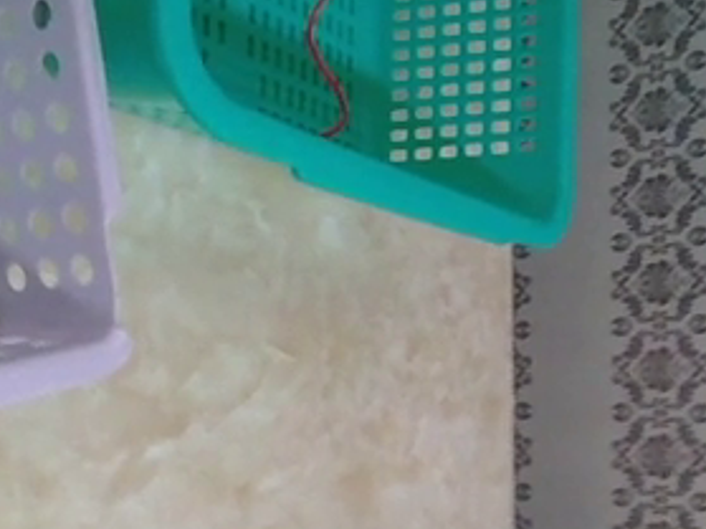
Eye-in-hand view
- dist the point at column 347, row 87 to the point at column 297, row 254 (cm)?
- Straight line: 9.3 centimetres.
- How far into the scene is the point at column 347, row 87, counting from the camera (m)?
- The camera is 0.517 metres from the point at column 347, row 87.
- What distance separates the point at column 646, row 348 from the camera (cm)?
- Its depth is about 67.2 centimetres.
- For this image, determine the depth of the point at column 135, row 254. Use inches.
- Somewhere near 16.0 inches.
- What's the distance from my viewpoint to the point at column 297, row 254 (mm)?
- The camera is 485 millimetres from the point at column 297, row 254.
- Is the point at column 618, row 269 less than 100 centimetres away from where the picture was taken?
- Yes.
